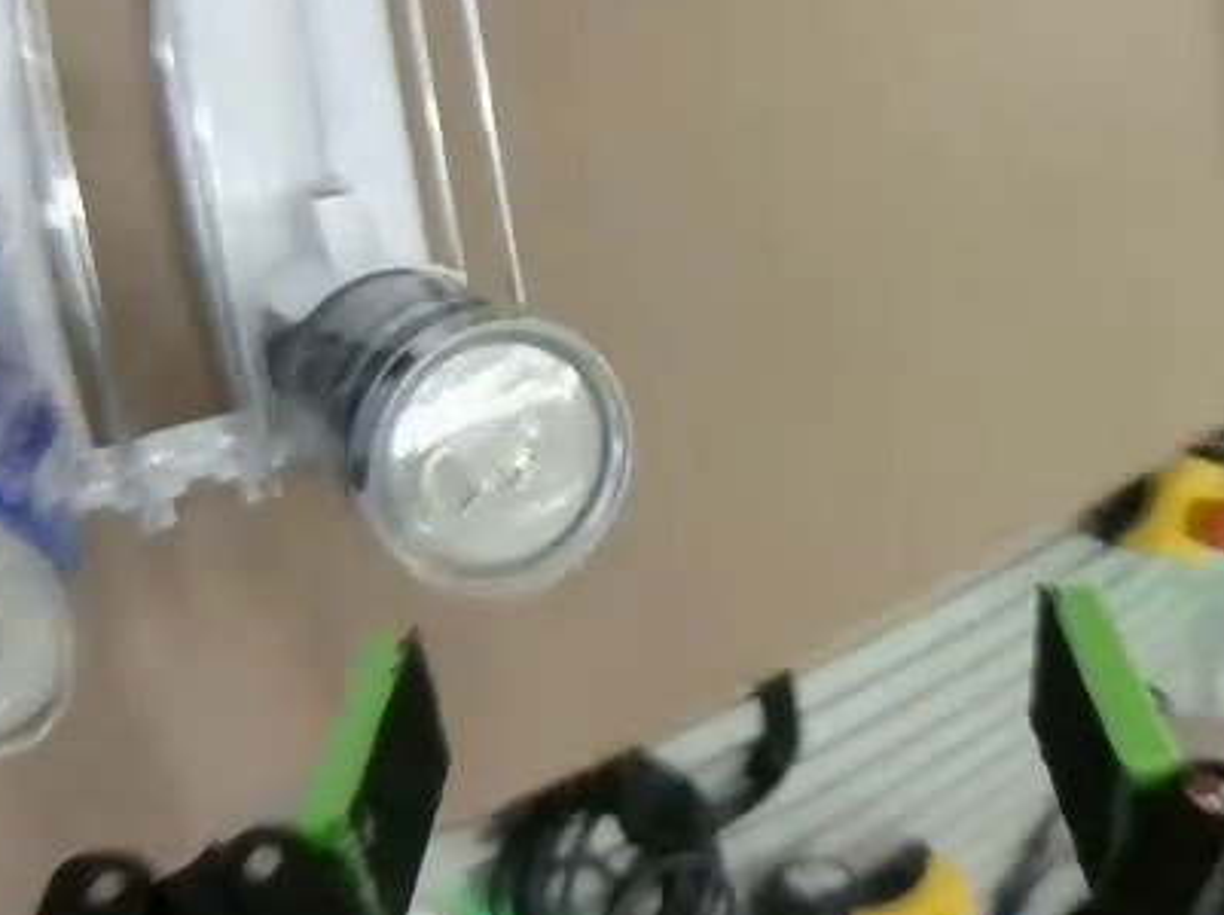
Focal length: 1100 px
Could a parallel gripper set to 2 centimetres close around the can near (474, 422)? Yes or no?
No.
